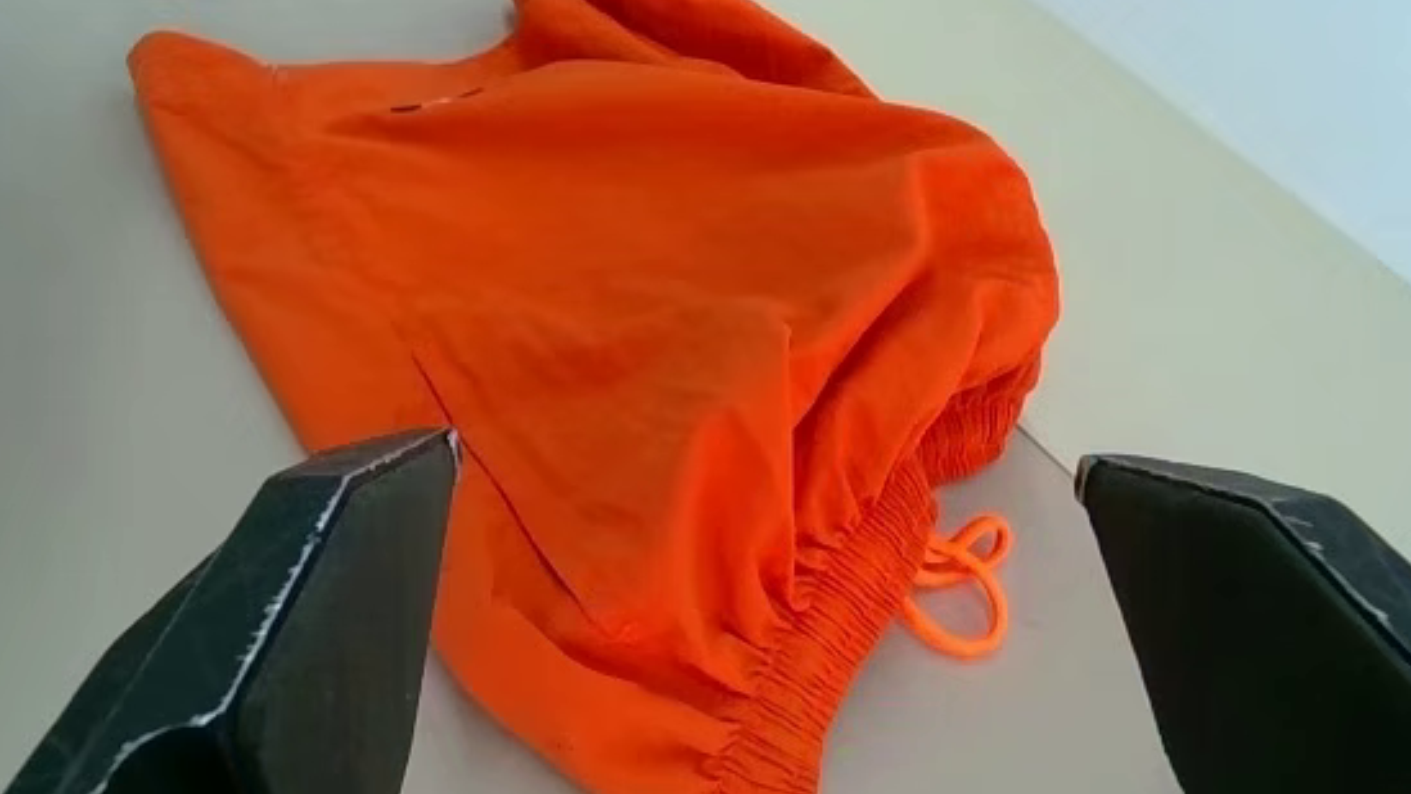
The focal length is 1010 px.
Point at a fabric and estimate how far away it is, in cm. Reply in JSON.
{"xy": [715, 299], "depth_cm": 29.8}
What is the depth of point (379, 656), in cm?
7.8
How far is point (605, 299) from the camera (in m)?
0.313
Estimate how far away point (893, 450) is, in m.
0.276
